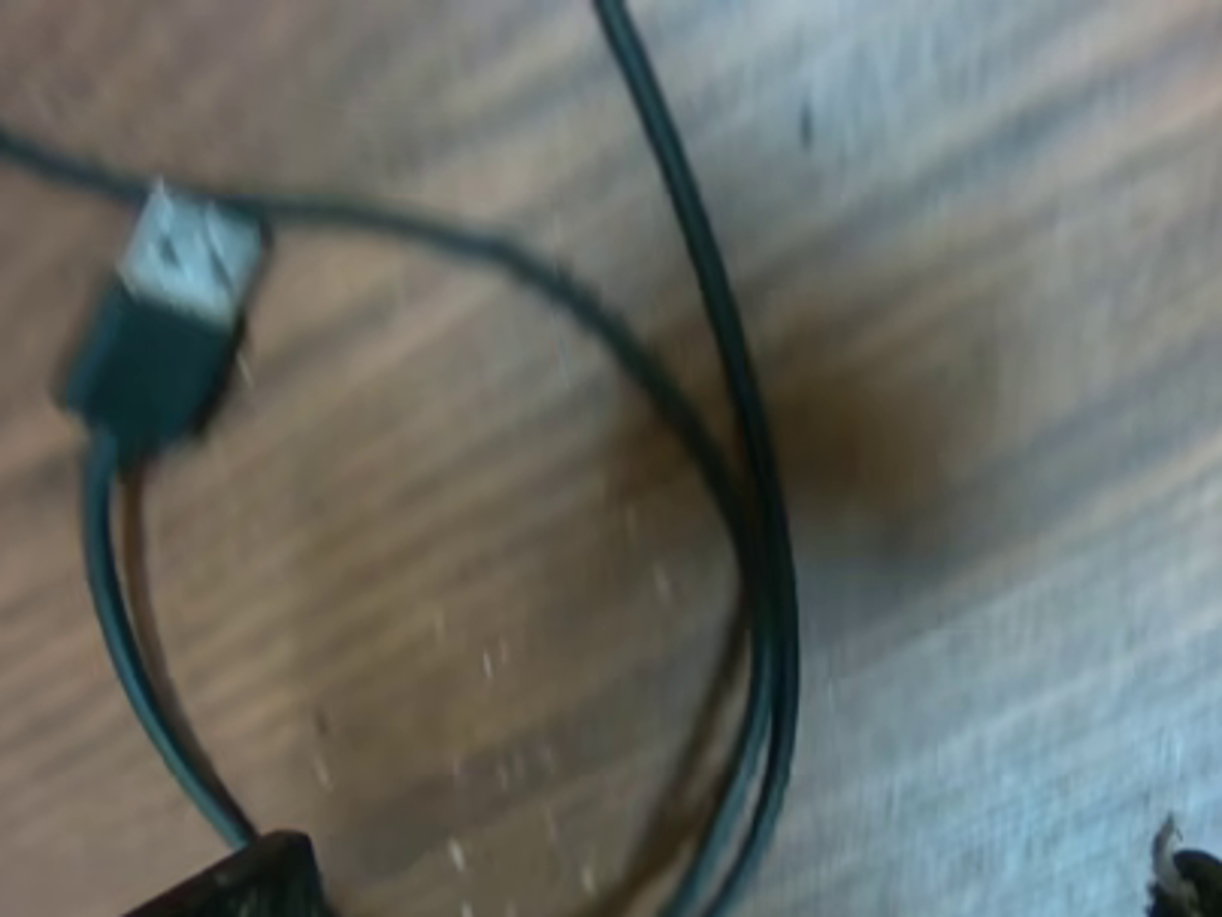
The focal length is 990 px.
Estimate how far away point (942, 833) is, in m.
0.141
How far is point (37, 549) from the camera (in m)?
0.137
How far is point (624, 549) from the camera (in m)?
0.132
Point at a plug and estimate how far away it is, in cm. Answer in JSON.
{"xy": [149, 367], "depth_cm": 12.5}
